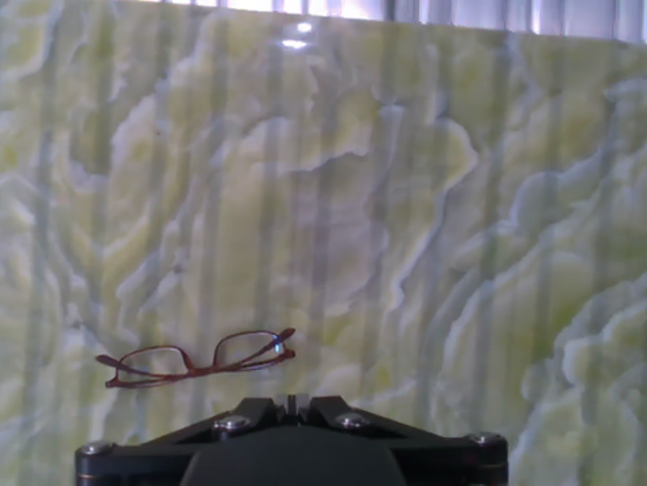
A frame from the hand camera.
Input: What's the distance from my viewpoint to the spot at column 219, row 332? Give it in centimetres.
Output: About 43.8 cm.
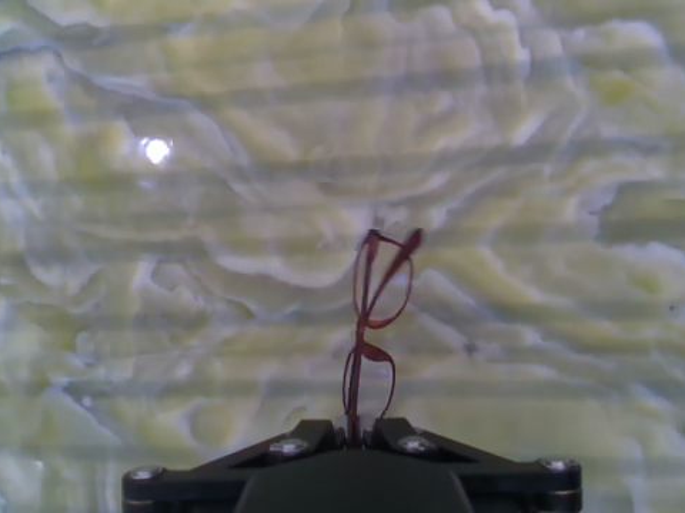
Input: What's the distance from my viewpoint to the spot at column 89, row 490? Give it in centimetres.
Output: About 40.4 cm.
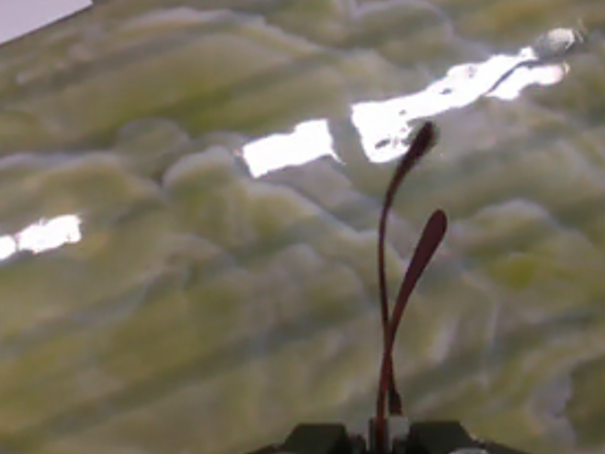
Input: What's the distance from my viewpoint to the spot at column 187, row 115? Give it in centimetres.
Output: About 45.3 cm.
